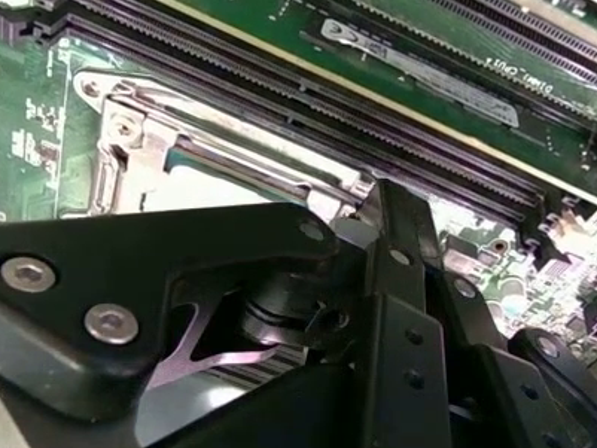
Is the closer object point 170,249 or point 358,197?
point 170,249

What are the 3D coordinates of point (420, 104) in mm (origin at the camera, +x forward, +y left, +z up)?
(121, -25, 25)

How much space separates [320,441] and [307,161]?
106 mm

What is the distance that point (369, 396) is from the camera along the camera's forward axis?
7.5 centimetres

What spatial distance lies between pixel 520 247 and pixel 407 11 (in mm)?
69

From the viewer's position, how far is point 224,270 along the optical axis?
0.317 ft

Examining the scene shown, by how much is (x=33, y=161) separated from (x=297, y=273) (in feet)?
0.40

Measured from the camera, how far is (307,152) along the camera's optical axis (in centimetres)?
16.9

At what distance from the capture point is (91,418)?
7.5cm

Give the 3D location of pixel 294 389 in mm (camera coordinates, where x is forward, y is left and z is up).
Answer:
(82, 1, -23)

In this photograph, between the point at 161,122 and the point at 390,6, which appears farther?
the point at 161,122

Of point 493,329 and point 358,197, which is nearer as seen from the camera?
point 493,329

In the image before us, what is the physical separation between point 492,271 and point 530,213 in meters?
0.03

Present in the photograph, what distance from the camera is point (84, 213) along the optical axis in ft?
0.67

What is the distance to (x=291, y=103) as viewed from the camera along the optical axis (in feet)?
0.52

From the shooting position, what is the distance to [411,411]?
7.5 cm

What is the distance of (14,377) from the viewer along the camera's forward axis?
0.07 meters

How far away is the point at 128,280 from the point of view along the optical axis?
84 millimetres

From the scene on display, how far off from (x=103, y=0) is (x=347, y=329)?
0.340ft

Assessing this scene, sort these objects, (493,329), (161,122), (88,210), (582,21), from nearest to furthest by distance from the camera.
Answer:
1. (582,21)
2. (493,329)
3. (161,122)
4. (88,210)

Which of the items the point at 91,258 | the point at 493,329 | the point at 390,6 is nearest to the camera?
the point at 91,258

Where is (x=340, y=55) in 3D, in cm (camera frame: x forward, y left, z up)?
(12.2, -0.9, 3.4)

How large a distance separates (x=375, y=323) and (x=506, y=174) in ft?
0.26
